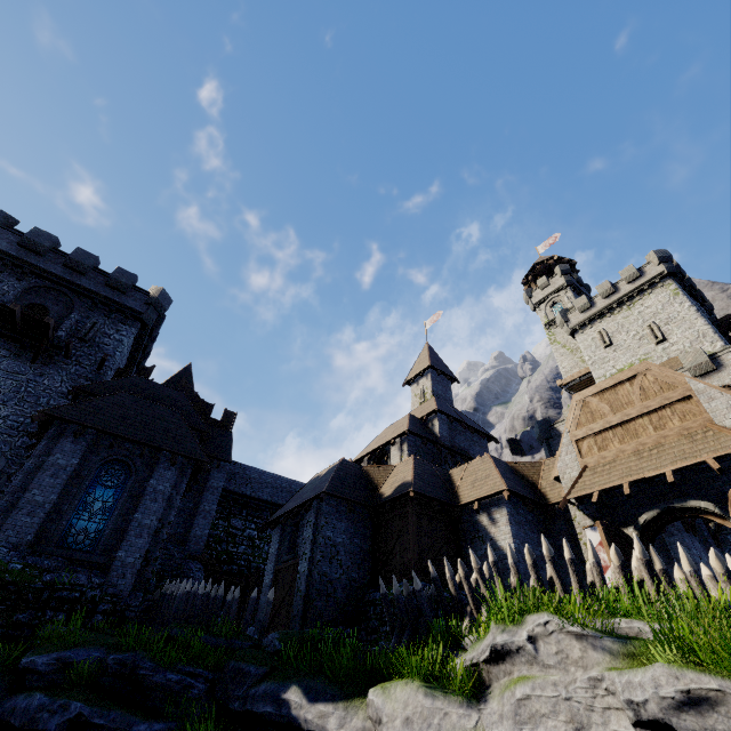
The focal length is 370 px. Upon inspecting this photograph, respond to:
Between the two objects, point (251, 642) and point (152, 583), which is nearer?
point (251, 642)

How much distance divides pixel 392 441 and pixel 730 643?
817 inches

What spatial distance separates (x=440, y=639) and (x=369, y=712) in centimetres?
239

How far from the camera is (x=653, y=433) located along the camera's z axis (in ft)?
43.1

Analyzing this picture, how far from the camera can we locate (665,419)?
1304 centimetres

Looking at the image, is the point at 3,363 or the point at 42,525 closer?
the point at 42,525

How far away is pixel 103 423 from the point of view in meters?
16.6

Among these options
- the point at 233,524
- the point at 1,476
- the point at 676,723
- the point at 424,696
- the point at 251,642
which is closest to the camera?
the point at 676,723

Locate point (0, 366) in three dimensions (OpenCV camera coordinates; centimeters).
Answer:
(-2019, 3, 2022)

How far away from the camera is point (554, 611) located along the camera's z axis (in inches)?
268

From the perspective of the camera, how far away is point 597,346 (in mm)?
38156

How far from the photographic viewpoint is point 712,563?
289 inches

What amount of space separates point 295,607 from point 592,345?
3760 cm

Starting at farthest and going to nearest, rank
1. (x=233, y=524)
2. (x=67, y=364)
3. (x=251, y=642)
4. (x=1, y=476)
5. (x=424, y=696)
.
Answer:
(x=233, y=524) > (x=67, y=364) > (x=1, y=476) > (x=251, y=642) > (x=424, y=696)

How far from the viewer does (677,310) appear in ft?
109

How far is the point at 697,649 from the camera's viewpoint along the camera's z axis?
499 cm

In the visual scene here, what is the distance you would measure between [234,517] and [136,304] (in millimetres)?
18230

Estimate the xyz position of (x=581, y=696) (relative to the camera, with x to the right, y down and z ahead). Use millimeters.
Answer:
(3264, 4986, 5512)

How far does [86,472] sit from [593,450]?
68.8ft

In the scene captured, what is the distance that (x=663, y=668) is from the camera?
4875mm

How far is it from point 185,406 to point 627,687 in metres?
23.7

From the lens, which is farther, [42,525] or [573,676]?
[42,525]

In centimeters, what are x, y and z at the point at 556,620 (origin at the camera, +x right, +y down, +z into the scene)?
(331, 442, 632)
